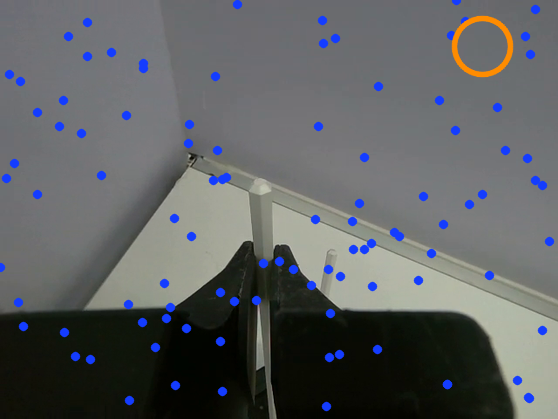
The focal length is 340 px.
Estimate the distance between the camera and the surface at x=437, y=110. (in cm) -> 33.9
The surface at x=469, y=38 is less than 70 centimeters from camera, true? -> yes
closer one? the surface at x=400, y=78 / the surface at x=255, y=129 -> surface at x=400, y=78
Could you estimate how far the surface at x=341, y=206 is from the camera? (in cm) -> 52.4
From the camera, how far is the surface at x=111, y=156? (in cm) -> 38.6
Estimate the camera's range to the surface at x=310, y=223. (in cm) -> 49.9
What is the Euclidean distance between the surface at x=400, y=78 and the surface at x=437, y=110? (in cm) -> 5.1
